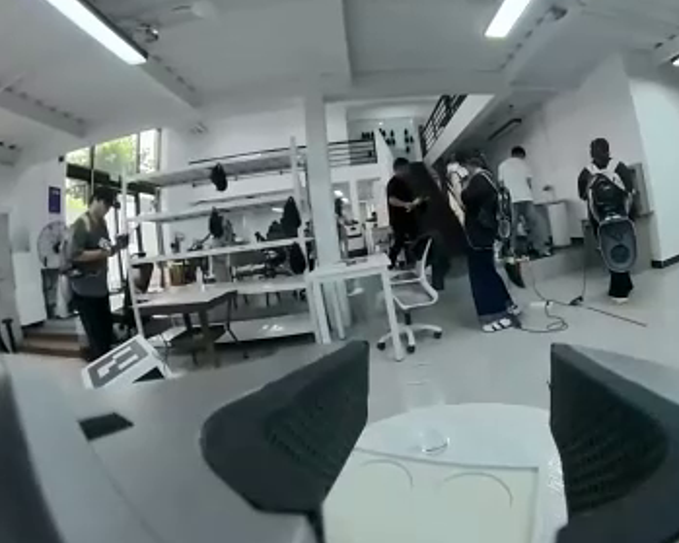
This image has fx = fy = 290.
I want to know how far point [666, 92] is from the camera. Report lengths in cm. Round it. 164 cm.
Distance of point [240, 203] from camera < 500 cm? Yes.
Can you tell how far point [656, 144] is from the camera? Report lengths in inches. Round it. 72 in.
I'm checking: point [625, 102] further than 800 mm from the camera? Yes.
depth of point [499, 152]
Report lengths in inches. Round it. 168 in.
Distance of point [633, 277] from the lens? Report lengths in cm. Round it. 215 cm.
